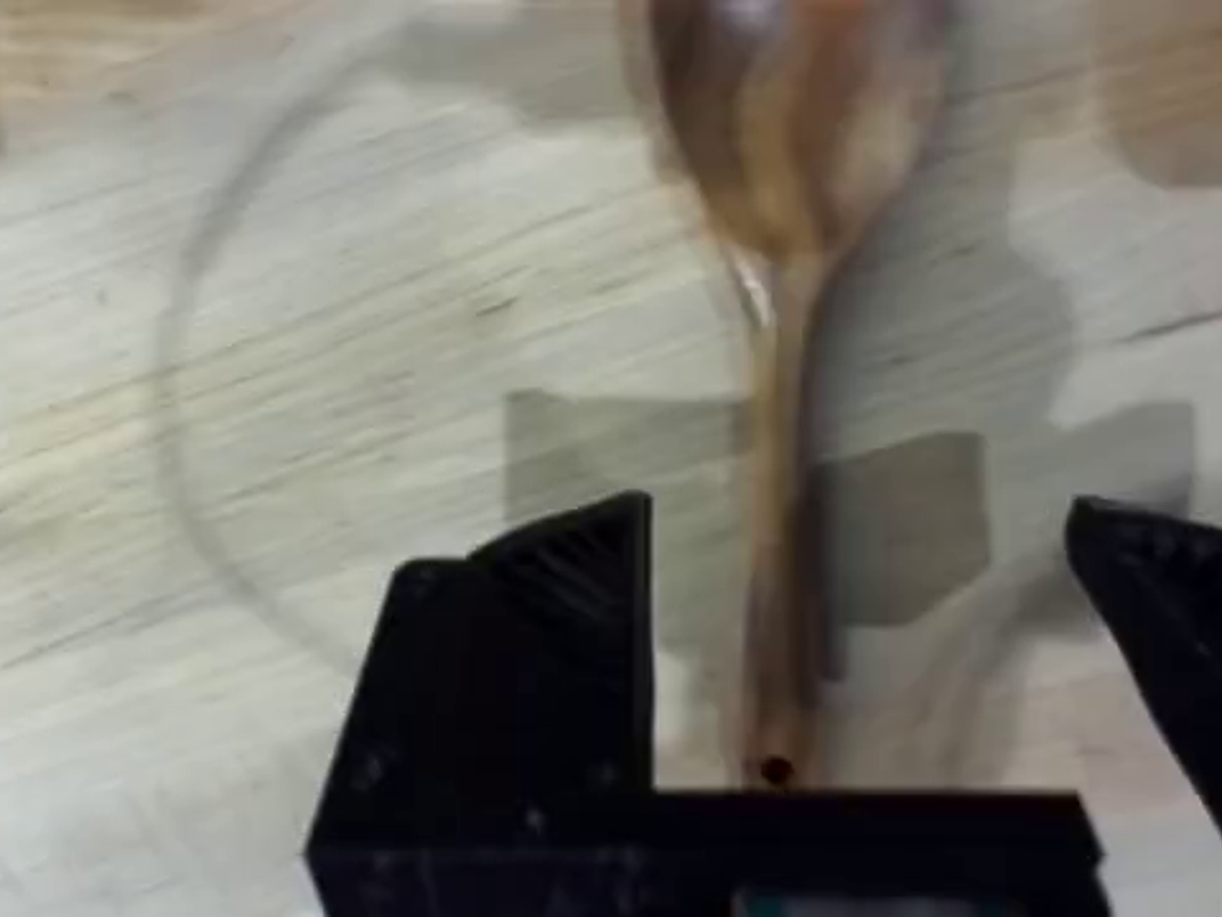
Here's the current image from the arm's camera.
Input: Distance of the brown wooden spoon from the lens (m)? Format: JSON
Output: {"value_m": 0.223}
